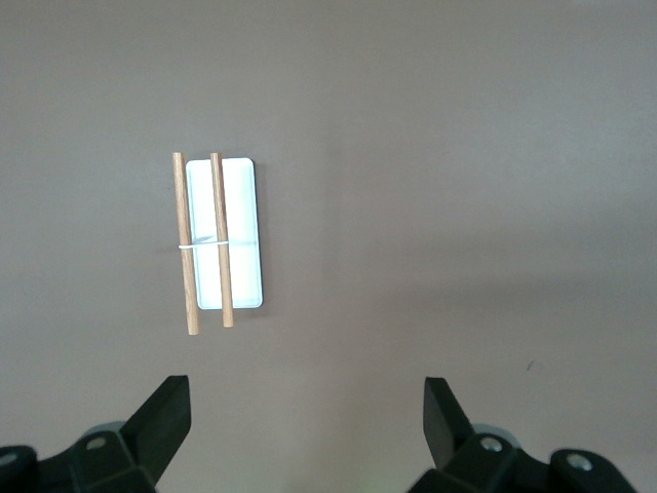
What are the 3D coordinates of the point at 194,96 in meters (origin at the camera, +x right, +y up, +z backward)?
(-0.217, 0.245, -0.625)

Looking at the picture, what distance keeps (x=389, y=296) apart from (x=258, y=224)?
245mm

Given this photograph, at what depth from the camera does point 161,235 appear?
648 millimetres

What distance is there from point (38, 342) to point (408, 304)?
626mm

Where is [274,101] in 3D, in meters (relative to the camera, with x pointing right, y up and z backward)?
(-0.090, 0.236, -0.626)

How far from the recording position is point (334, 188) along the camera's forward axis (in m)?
0.640

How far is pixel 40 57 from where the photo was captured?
2.032 feet

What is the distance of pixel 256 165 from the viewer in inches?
25.07

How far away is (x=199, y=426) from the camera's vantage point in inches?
26.85

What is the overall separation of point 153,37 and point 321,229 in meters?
0.399

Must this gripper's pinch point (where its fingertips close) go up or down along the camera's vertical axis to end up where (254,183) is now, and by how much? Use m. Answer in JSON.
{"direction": "up", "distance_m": 0.170}

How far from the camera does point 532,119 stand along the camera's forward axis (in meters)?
0.629

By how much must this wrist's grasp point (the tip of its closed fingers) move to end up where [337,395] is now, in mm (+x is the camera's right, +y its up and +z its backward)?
(20, -184, -512)

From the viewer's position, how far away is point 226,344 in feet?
2.188

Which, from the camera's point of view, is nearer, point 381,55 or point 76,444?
point 76,444

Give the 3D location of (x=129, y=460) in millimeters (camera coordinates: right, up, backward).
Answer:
(-53, -55, -104)

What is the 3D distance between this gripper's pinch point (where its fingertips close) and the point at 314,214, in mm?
496

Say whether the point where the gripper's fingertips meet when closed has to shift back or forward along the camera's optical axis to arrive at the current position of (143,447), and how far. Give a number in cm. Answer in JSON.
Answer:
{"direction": "back", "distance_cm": 4.8}

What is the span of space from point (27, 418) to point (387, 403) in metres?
0.620

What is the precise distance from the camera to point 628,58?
618 millimetres

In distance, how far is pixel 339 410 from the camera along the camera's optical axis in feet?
2.226

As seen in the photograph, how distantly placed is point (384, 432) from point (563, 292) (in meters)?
0.383

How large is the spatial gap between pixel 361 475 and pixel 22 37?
2.961 ft

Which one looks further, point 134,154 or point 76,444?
point 134,154

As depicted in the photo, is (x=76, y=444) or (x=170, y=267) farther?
(x=170, y=267)
